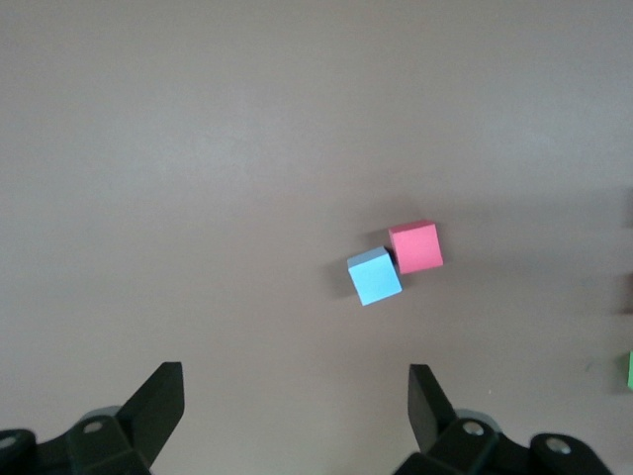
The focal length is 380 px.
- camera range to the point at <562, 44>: 54.0 cm
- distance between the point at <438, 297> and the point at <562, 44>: 40.7 cm
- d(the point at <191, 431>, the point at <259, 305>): 26.6 cm
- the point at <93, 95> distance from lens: 57.3 cm
